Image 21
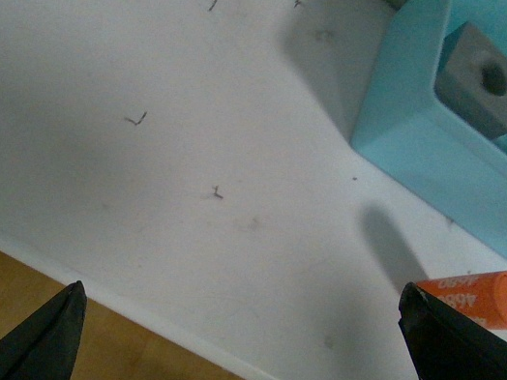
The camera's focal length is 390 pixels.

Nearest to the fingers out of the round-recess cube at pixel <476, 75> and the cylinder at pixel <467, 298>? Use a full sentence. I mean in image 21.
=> Out of the round-recess cube at pixel <476, 75> and the cylinder at pixel <467, 298>, the TCP is closer to the cylinder.
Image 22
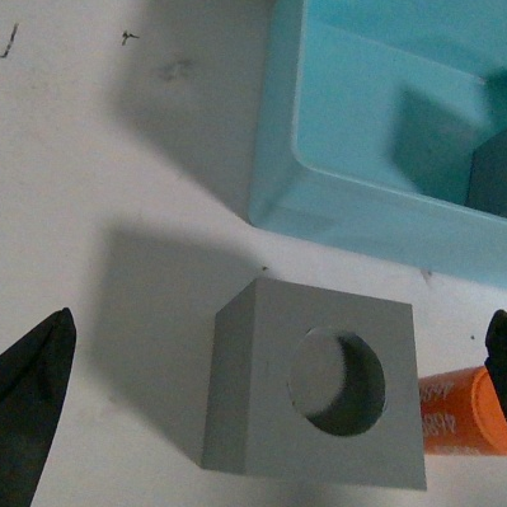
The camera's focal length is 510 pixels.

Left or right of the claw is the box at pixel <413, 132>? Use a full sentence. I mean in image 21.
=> To reach the box at pixel <413, 132>, the hand has to go right.
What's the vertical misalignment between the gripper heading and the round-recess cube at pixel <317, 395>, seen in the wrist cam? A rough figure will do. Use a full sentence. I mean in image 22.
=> The up/down move of the end effector in its own frame that lines it up with the round-recess cube at pixel <317, 395> is 13 cm down.
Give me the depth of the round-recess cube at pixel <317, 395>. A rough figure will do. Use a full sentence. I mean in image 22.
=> From the lens, the round-recess cube at pixel <317, 395> is about 24 cm away.
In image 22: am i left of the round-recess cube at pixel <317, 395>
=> yes
